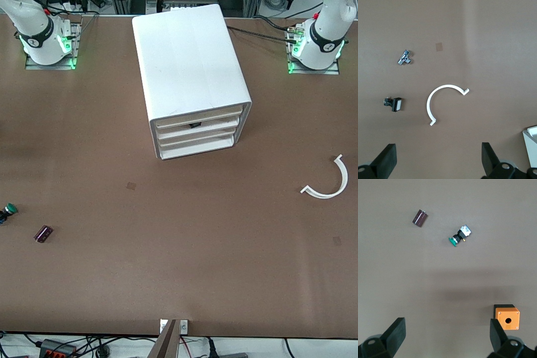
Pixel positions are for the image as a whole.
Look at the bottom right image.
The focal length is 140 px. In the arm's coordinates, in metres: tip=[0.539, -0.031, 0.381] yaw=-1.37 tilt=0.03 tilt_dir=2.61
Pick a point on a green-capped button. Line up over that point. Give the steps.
Green-capped button: at (460, 237)
Spot straight below the gripper: (456, 271)
Gap right in the image ~ 0.015 m
Gap up in the image ~ 0.124 m
Image right, in the arm's axes = (cos(yaw), sin(yaw)) = (cos(-1.37), sin(-1.37)) = (0.199, -0.980)
Image up, in the arm's axes = (-sin(yaw), cos(yaw)) = (0.980, 0.199)
Move = gap right * image right + gap up * image up = 0.015 * (0.199, -0.980) + 0.124 * (0.980, 0.199) = (0.125, 0.010) m
New position = tip + move = (0.539, -0.031) + (0.125, 0.010) = (0.664, -0.021) m
Distance to move = sqrt(0.125**2 + 0.010**2) = 0.125 m
Already lined up (within 0.02 m)? 0.125 >= 0.02, so no
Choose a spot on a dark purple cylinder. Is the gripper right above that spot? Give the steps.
Dark purple cylinder: at (420, 217)
Spot straight below the gripper: (456, 271)
Gap right in the image ~ -0.120 m
Gap up in the image ~ 0.190 m
Image right, in the arm's axes = (cos(yaw), sin(yaw)) = (cos(-1.37), sin(-1.37)) = (0.199, -0.980)
Image up, in the arm's axes = (-sin(yaw), cos(yaw)) = (0.980, 0.199)
Move = gap right * image right + gap up * image up = -0.120 * (0.199, -0.980) + 0.190 * (0.980, 0.199) = (0.162, 0.155) m
New position = tip + move = (0.539, -0.031) + (0.162, 0.155) = (0.701, 0.124) m
Distance to move = sqrt(0.162**2 + 0.155**2) = 0.224 m
Lined up (within 0.02 m)? 0.224 >= 0.02, so no
